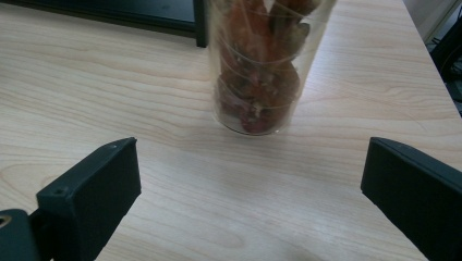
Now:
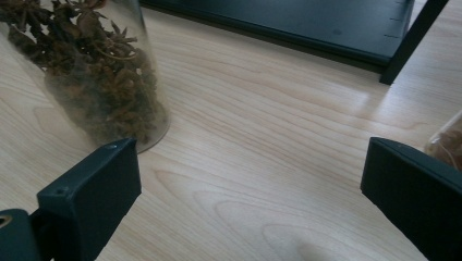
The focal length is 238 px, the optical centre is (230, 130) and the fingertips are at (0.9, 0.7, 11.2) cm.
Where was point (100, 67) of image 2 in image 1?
out of view
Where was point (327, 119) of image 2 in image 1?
[138, 82]
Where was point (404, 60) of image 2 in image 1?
[202, 23]
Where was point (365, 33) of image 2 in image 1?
[187, 5]
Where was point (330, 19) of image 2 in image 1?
out of view
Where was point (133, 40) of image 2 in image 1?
out of view
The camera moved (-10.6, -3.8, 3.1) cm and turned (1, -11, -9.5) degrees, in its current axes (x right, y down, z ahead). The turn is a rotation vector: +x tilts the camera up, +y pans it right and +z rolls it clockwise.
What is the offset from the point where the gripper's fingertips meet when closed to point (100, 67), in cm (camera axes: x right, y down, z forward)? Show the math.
Same point in image 1: out of view, so can't triangulate
Estimated depth: about 12.0 cm
Right of the camera = (x - centre x) * depth / focal length = (100 - 230) * 12.0 / 238 = -6.6 cm
Down from the camera = (y - centre y) * depth / focal length = (67 - 130) * 12.0 / 238 = -3.2 cm
Offset = (right, down, depth) - fingertips = (-6.6, -3.2, 12.0) - (0.9, 0.7, 11.2) = (-7.5, -3.9, 0.8) cm
Would closing now pinch that exact spot? no
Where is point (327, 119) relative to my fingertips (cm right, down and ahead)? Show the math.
Same point in image 1: (138, 82)
Lens distortion: small
With the camera's turn undone = (138, 82) rotated by (-1, 11, 9.5) degrees = (196, 78)
Parallax in x = 196 - 327 = -131 px
Pixels from centre = 196 - 230 = -34 px
Depth = (focal length * move right - pixels from centre * move ahead) / parallax = (238 * (-10.6) - (-34) * 3.1) / (-131) = (-2522.8 - (-105.4)) / (-131) = -2417.4 / (-131) = 18.5 cm
Right of the camera = (x - centre x) * depth / focal length = (327 - 230) * 18.5 / 238 = 7.5 cm
Down from the camera = (y - centre y) * depth / focal length = (119 - 130) * 18.5 / 238 = -0.9 cm
Offset = (right, down, depth) - fingertips = (7.5, -0.9, 18.5) - (0.9, 0.7, 11.2) = (6.6, -1.6, 7.3) cm
Would closing now pinch that exact spot? no
